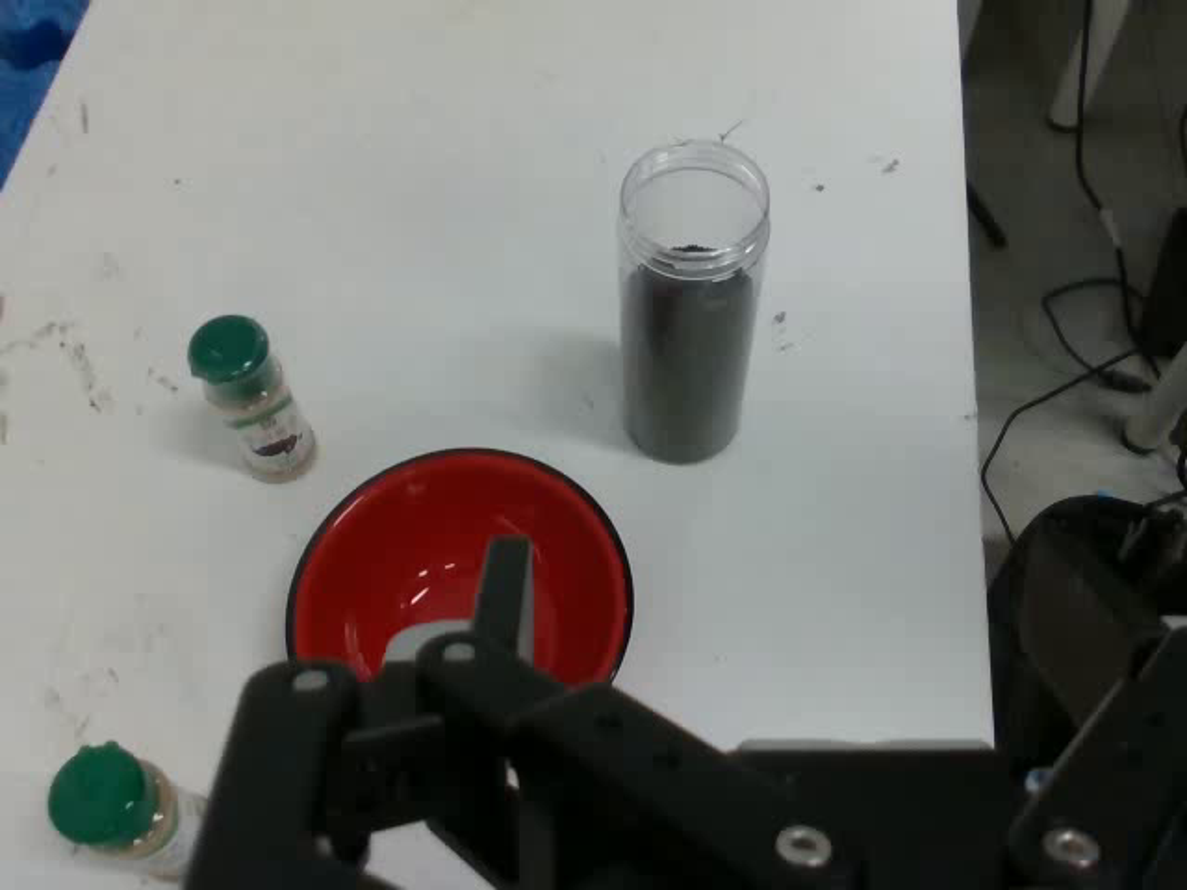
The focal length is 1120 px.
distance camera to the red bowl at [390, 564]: 55 centimetres
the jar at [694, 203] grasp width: 6 centimetres
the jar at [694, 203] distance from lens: 47 centimetres
